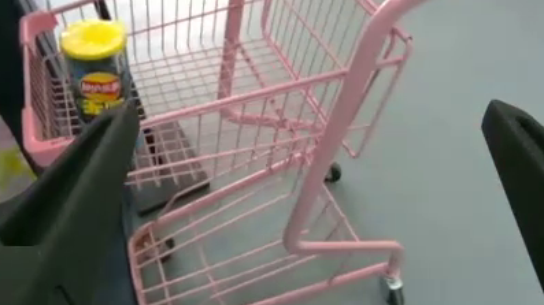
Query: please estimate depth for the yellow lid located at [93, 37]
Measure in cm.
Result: 48.8 cm
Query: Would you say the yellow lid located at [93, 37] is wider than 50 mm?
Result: Yep
